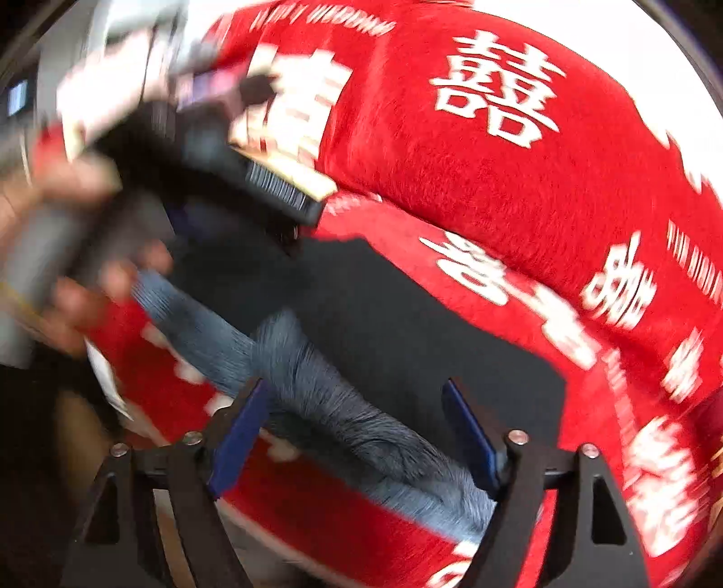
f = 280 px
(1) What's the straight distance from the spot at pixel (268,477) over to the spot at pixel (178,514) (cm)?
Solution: 16.1
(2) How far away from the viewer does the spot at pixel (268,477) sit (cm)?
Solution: 17.7
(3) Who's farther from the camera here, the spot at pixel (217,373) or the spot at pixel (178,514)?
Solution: spot at pixel (217,373)
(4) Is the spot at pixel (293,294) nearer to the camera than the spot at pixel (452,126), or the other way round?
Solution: spot at pixel (293,294)
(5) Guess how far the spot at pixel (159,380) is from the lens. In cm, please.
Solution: 19.8
